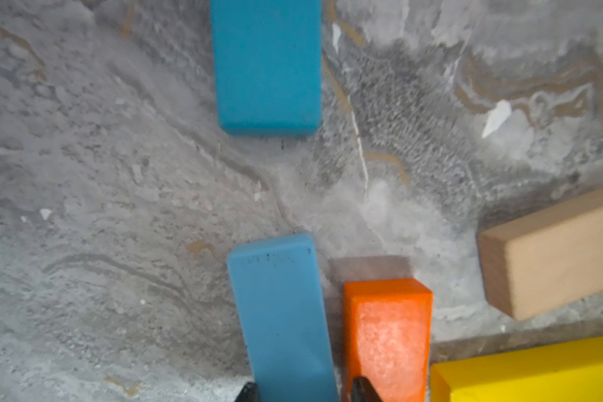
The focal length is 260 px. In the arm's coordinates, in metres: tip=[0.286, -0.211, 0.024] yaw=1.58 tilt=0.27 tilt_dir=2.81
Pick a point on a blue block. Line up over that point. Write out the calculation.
Blue block: pixel (266, 32)
Where the gripper would land: (305, 386)
Offset right in the image ≈ -0.011 m
Offset up in the image ≈ 0.104 m
Image right, in the arm's axes = (cos(yaw), sin(yaw)) = (cos(1.58), sin(1.58)) = (-0.009, 1.000)
Image up, in the arm's axes = (-sin(yaw), cos(yaw)) = (-1.000, -0.009)
Move = offset right * image right + offset up * image up = -0.011 * (-0.009, 1.000) + 0.104 * (-1.000, -0.009) = (-0.104, -0.012) m
Goal = tip + move = (0.286, -0.211) + (-0.104, -0.012) = (0.182, -0.223) m
Length of the move = sqrt((-0.104)^2 + (-0.012)^2) = 0.105 m
Lined up before moving (within 0.02 m)? 0.105 >= 0.02, so no
